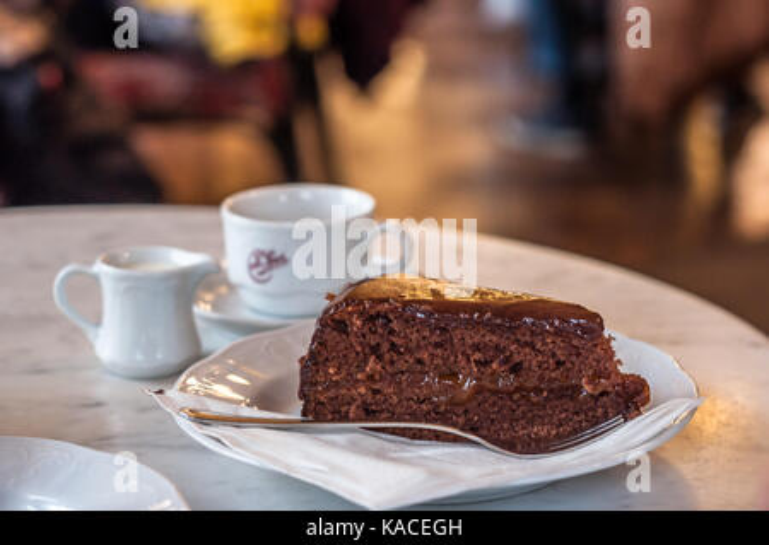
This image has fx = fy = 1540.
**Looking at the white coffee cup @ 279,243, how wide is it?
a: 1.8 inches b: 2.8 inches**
b

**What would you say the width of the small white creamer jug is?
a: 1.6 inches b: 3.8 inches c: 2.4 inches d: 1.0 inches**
c

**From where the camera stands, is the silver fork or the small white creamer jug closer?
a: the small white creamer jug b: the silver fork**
b

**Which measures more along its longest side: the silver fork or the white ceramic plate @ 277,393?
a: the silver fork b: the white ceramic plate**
b

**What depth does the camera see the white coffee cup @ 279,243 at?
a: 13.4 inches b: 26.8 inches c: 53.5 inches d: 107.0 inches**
b

